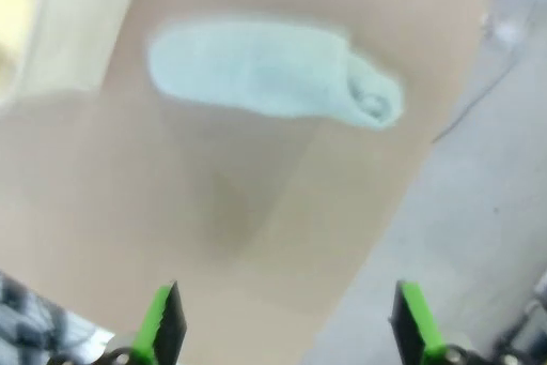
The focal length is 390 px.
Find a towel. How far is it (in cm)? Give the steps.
Pixel: (272, 67)
Opposite edges: (271, 115), (282, 21)
Span in pixels = sqrt((282 - 271)**2 + (115 - 21)**2) = 95 px
True span ~ 9.2 cm
Depth = focal length * true span / span in pixels = 390 * 9.2 / 95 = 37.8 cm
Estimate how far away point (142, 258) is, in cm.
44.4
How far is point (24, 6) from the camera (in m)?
0.288
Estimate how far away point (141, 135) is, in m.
0.394
